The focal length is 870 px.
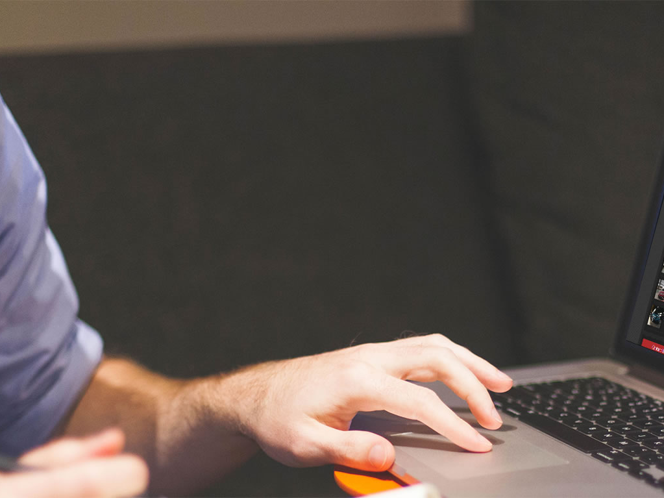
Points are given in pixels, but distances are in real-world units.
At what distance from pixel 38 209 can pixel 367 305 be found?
2.00 feet

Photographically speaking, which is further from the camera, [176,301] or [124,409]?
[176,301]

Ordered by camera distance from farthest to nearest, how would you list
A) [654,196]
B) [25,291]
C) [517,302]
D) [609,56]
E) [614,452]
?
[517,302] > [609,56] > [25,291] > [654,196] > [614,452]

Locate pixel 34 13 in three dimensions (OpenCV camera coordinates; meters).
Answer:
(-0.46, -0.37, 1.40)

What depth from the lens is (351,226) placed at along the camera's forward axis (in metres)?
1.44

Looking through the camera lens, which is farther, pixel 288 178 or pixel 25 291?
pixel 288 178

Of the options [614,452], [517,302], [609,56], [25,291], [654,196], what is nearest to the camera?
[614,452]

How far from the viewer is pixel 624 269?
127 cm

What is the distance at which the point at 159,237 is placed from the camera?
1.34 metres

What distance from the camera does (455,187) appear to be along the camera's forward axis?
1.51 metres

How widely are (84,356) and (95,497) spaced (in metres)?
0.51

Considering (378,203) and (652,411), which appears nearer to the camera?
(652,411)

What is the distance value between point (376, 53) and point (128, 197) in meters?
0.48

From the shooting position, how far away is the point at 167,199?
1345 millimetres

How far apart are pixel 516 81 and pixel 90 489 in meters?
1.05

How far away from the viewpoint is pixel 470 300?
1497mm

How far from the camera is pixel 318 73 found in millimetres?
1434

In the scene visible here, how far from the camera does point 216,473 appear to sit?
0.89 m

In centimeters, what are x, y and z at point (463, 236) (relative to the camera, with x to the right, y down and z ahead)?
(23, -2, 151)

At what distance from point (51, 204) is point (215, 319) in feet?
0.94

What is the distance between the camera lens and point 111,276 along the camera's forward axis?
4.32 feet

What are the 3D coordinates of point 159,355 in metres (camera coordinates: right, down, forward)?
(-0.25, 0.16, 1.33)

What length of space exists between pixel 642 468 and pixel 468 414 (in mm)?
165
